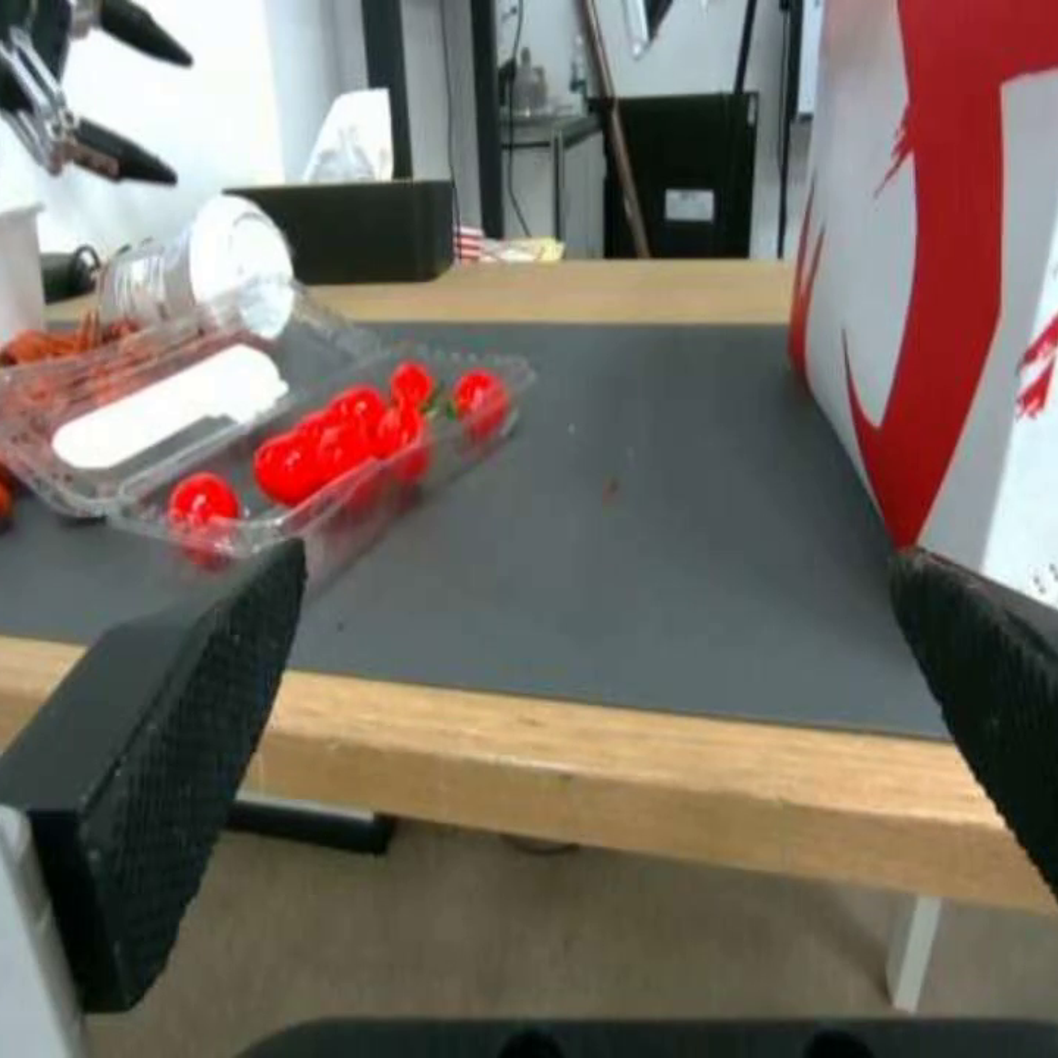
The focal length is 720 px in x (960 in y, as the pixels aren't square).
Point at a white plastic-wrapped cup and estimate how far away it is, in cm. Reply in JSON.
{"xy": [231, 244], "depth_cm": 50.4}
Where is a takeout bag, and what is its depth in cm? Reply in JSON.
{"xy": [1014, 343], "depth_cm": 18.5}
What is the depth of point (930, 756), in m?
0.200
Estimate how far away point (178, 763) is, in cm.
8.2
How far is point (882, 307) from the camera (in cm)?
26.7
